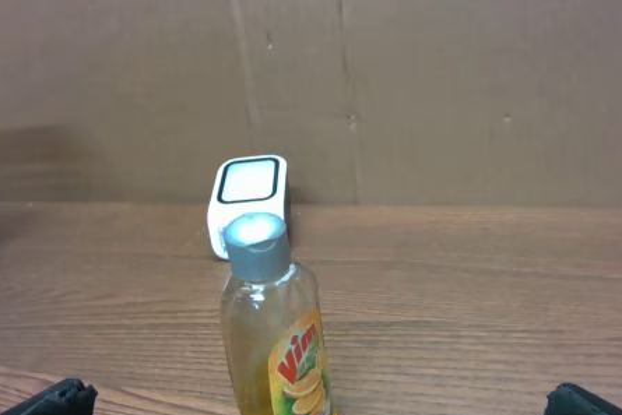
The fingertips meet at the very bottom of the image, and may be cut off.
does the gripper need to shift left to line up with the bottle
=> yep
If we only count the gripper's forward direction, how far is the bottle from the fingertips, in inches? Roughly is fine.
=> 4 in
